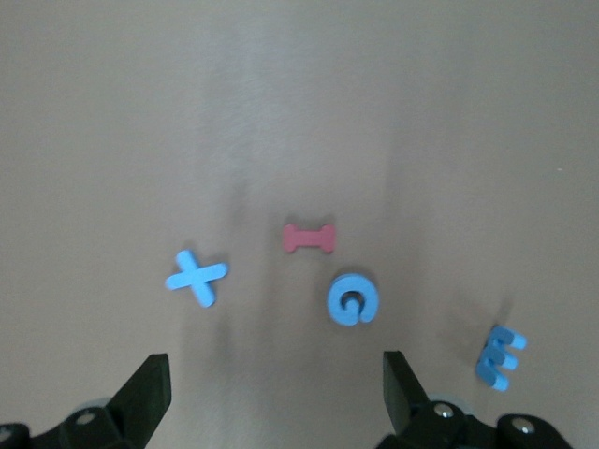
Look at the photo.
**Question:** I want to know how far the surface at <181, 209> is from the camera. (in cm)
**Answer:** 22.7 cm.

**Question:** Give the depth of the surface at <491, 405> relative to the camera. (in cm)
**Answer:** 24.4 cm.

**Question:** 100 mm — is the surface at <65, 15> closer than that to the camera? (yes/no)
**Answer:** No.

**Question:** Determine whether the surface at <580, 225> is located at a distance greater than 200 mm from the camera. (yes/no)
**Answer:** Yes.

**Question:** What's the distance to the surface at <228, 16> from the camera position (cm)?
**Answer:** 22.0 cm.

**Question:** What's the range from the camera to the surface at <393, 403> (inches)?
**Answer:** 5.2 in.

